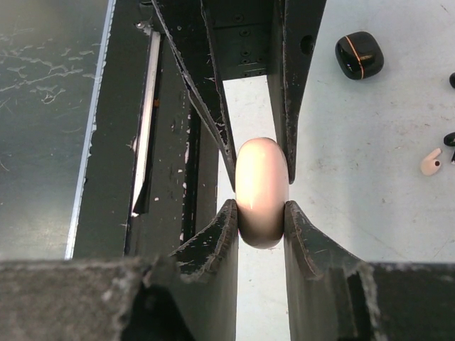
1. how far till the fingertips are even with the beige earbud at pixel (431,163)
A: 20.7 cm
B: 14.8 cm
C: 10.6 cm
C
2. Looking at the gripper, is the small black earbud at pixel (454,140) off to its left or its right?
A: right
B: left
A
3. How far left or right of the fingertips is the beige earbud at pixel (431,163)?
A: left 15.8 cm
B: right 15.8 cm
B
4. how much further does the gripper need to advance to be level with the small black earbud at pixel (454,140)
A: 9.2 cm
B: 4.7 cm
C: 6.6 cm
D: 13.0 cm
D
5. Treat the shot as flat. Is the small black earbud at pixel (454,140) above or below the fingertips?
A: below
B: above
B
